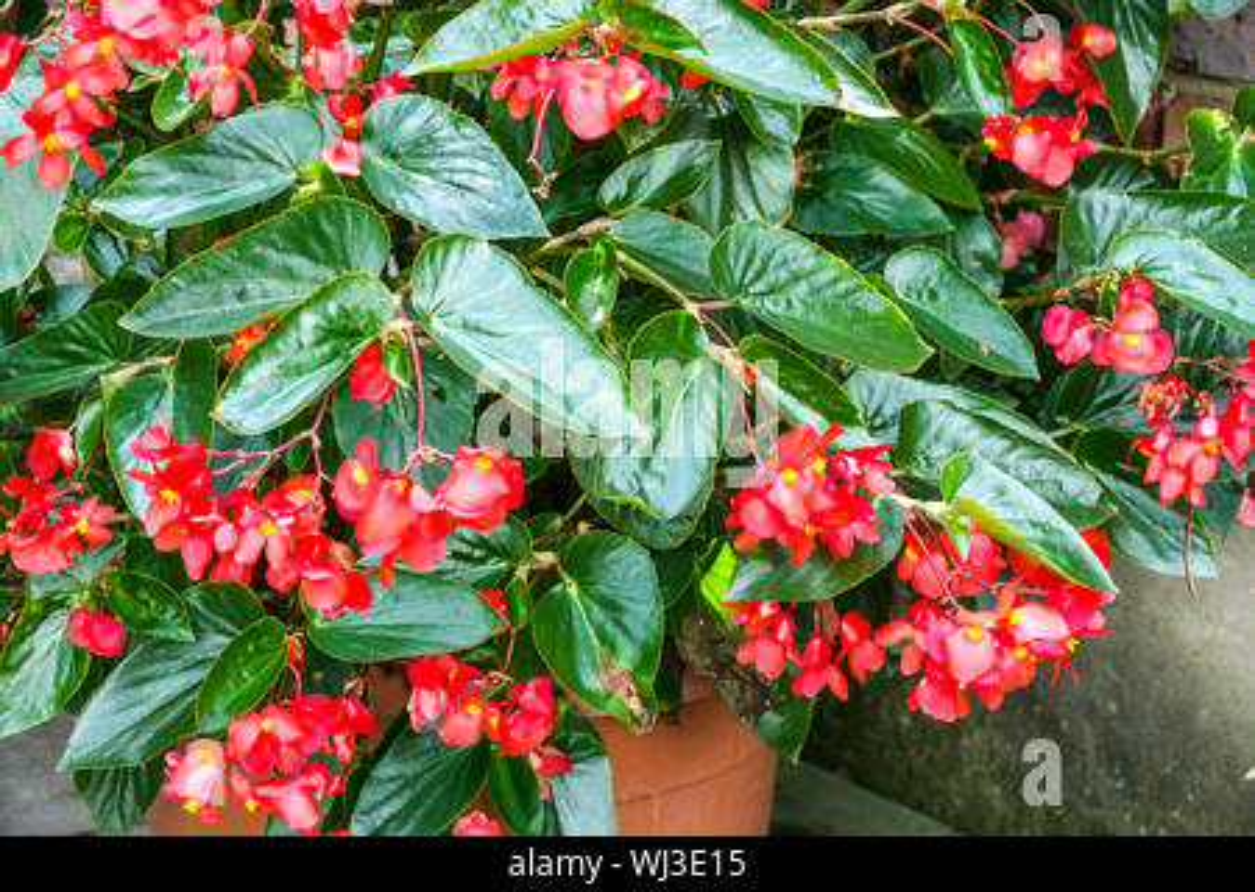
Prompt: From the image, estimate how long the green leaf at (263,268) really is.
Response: It's 111 millimeters long.

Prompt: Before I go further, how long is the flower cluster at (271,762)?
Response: Looks like 94 millimeters.

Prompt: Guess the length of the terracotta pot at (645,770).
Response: Maybe 341 millimeters.

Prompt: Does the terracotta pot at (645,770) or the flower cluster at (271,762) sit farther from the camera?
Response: Probably the terracotta pot.

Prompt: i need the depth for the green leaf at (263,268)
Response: Close to 799 millimeters.

